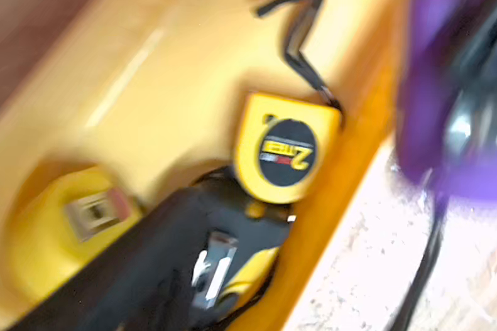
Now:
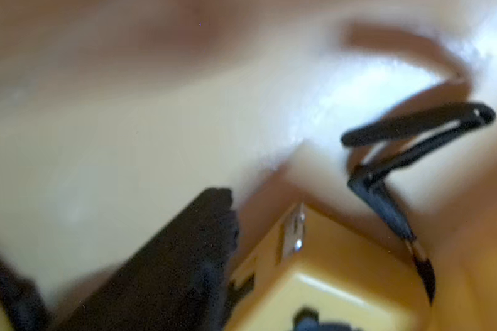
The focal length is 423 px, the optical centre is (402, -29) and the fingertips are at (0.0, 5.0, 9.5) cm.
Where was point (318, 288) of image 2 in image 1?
[270, 102]
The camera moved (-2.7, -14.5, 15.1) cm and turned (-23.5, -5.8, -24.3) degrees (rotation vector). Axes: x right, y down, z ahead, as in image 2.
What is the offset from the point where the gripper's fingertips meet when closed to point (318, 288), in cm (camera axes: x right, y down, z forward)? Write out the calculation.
Same point in image 1: (270, 102)
Lens distortion: small
Corrected for the turn = (270, 102) rotated by (23.5, 5.8, 24.3) degrees = (312, -126)
Shift in y = -126 - 288 = -414 px
Pixels from centre = -126 - (-29) = -97 px
Depth = (focal length × move down - pixels from centre × move ahead) / shift = (423 × (-14.5) - (-97) × 15.1) / (-414) = (-6133.5 - (-1464.7)) / (-414) = -4668.8 / (-414) = 11.3 cm
Right of the camera ≈ -2.3 cm
Down from the camera ≈ 8.0 cm
Offset = (right, down, depth) - fingertips = (-2.3, 8.0, 11.3) - (0.0, 5.0, 9.5) = (-2.3, 3.0, 1.8) cm
Would the fingertips close on that exact spot? no
